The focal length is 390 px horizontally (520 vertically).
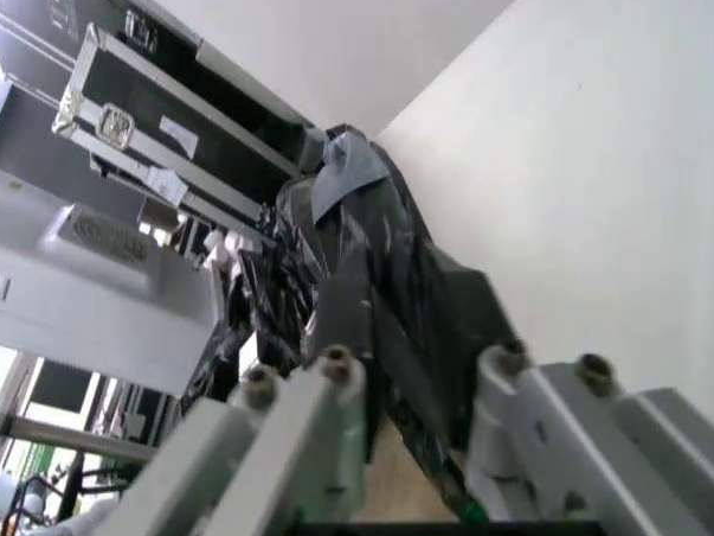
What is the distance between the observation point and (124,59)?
0.981 meters

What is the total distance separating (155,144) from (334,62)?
2.118 feet

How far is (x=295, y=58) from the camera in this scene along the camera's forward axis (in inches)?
26.54

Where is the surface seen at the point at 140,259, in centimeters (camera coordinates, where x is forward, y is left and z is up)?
(155.5, 89.2, 2.7)

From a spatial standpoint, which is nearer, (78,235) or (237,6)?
(237,6)

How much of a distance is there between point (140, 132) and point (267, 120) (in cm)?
38.9

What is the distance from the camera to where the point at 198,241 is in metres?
2.100

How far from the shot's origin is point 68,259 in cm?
133.3

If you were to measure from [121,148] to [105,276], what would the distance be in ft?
1.841

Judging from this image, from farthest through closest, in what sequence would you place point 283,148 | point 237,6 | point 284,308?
point 283,148, point 284,308, point 237,6

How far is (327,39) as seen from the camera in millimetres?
608

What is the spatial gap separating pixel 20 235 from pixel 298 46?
125.6 cm

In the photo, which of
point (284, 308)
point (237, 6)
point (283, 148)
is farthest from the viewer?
point (283, 148)

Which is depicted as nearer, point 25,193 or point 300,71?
point 300,71

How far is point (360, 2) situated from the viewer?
53.0cm

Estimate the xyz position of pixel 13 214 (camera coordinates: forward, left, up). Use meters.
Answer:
(1.348, 1.238, 0.145)

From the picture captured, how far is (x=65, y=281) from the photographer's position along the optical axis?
1295 millimetres

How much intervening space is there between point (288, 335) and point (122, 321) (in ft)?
3.021

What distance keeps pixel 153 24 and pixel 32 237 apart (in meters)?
0.704

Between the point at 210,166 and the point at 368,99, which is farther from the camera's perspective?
the point at 210,166

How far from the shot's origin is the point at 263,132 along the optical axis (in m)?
1.262

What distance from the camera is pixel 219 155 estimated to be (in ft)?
3.687

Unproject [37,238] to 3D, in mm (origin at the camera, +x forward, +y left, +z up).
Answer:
(1321, 1128, 77)
